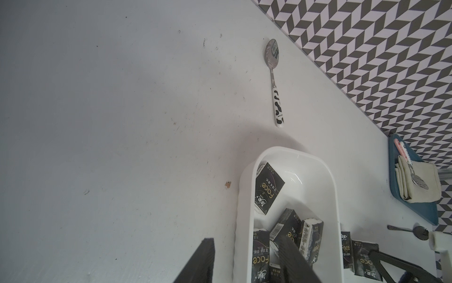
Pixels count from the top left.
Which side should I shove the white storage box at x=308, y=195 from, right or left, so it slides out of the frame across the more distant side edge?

right

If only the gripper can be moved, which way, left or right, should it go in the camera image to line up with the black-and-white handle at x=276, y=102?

right

